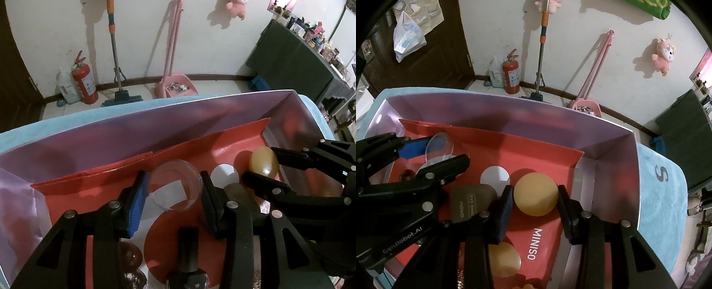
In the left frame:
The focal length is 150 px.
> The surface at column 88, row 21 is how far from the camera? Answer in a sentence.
It's about 0.537 m away.
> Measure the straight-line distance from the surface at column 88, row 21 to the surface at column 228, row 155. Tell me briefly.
Roughly 0.971 m.
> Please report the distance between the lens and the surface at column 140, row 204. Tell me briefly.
Estimated at 0.089 m.
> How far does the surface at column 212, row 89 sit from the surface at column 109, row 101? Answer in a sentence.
I get 0.850 m.
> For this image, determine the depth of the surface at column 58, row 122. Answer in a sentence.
Its depth is about 0.143 m.
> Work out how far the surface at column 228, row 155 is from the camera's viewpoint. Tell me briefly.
Approximately 0.156 m.
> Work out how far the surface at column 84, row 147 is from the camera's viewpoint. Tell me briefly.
Roughly 0.089 m.
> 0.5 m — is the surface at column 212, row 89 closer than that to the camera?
No.
